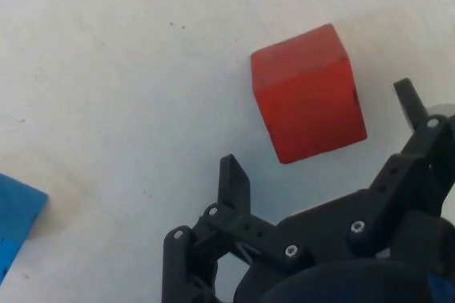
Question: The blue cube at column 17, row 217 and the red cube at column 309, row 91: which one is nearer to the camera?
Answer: The red cube, I think.

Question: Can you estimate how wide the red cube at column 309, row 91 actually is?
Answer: It's about 4.7 centimeters across.

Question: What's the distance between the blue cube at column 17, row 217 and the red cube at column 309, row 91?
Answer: Approximately 19.8 centimeters.

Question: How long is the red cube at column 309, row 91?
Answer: I'd say 6.6 centimeters.

